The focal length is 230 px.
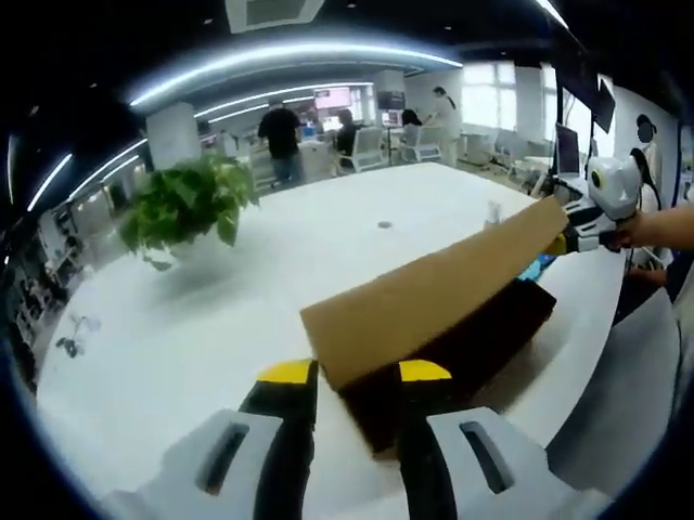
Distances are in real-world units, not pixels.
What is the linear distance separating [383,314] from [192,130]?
19.937 feet

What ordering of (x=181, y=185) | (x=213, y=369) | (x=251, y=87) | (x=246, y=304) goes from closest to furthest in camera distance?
1. (x=213, y=369)
2. (x=181, y=185)
3. (x=246, y=304)
4. (x=251, y=87)

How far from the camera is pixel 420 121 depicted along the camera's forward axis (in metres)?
2.882

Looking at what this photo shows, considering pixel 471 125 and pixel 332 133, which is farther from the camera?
pixel 471 125

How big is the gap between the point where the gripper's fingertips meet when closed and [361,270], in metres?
0.342

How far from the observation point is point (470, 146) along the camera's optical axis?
407.7 cm

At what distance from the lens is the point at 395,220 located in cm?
63.7

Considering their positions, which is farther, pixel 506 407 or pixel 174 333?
pixel 174 333

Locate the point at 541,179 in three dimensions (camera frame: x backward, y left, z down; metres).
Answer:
(-1.634, -1.871, -0.796)

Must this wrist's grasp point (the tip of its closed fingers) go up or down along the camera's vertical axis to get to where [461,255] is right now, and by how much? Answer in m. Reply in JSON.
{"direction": "up", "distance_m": 0.053}

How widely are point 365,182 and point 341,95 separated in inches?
110.53

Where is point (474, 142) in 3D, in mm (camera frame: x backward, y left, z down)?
(-3956, -2531, -2471)

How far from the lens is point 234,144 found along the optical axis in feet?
13.816

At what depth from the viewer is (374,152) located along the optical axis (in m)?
2.703

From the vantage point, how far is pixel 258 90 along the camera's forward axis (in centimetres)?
397.6

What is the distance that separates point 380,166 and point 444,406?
3067mm

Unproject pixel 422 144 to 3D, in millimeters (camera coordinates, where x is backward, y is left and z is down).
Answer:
(-2916, -962, -1639)

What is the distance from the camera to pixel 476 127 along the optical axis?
13.183 feet

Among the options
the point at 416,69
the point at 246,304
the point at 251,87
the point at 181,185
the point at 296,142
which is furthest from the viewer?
the point at 416,69

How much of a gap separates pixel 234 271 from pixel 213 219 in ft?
0.519

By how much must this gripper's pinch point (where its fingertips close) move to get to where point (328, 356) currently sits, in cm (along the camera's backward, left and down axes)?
(2.9, 1.0, -0.7)

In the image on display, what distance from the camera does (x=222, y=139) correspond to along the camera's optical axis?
4.091 meters

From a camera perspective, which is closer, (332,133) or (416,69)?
(332,133)

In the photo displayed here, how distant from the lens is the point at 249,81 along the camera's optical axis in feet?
12.274

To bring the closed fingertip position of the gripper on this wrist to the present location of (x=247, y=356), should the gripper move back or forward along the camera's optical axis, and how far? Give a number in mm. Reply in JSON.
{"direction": "forward", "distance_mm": 185}

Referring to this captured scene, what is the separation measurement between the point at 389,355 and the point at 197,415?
0.330 m
